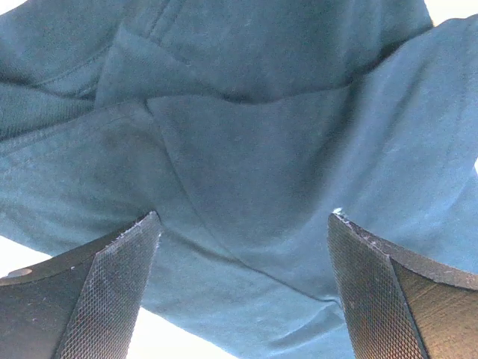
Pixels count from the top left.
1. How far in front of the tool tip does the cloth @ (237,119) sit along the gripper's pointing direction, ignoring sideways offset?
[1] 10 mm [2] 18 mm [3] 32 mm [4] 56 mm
[3]
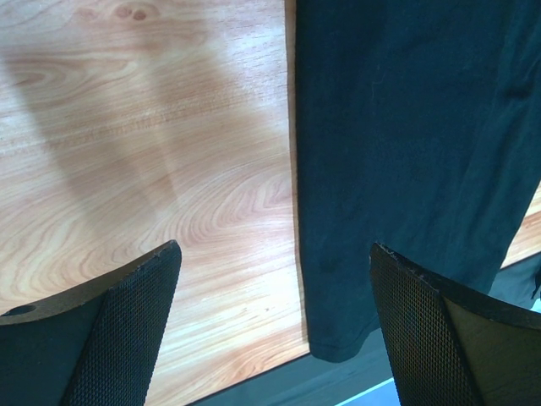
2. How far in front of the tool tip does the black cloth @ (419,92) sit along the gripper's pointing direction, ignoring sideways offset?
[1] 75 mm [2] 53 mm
[1]
